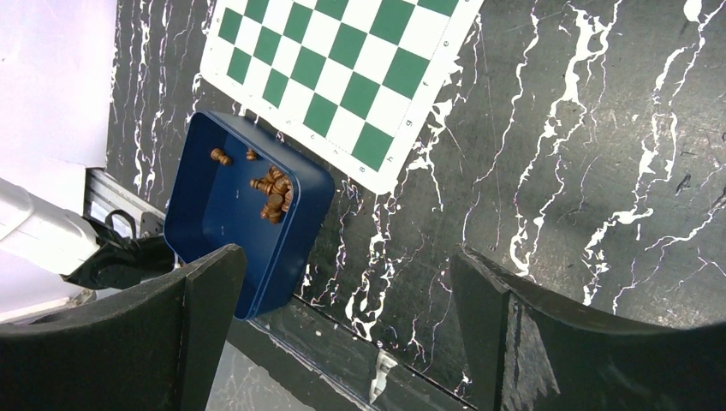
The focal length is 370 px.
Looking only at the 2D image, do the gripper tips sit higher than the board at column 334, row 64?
no
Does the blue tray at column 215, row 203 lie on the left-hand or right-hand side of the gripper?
left
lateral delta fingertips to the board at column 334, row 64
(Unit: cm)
left by 1.9 cm
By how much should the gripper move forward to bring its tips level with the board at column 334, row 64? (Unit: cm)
27.5 cm
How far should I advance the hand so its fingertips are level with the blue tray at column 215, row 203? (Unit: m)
0.250 m
